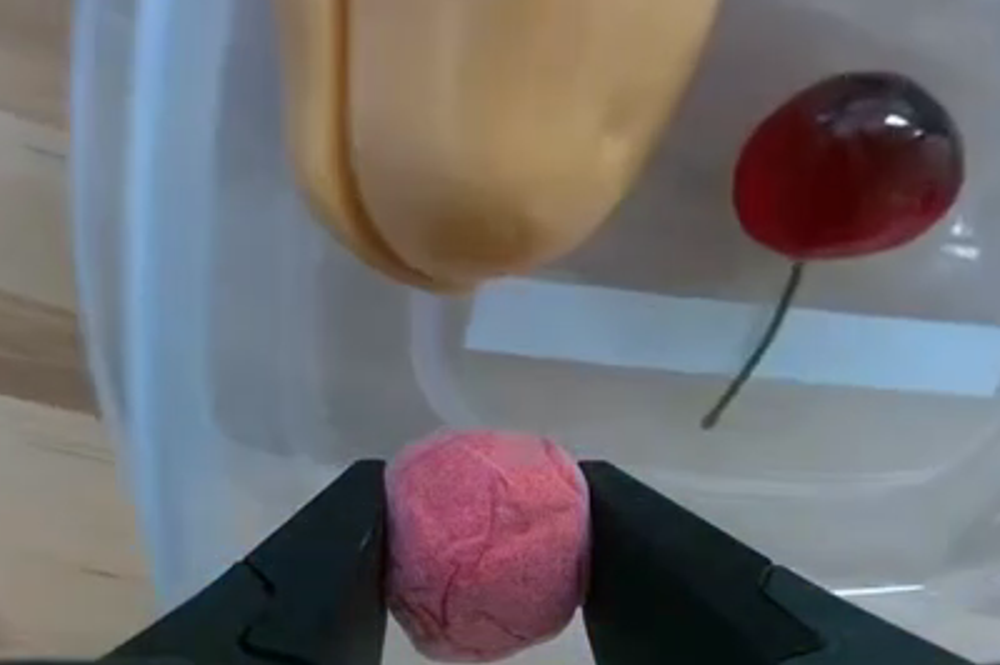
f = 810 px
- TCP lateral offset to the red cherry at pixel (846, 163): 4.0 centimetres to the right
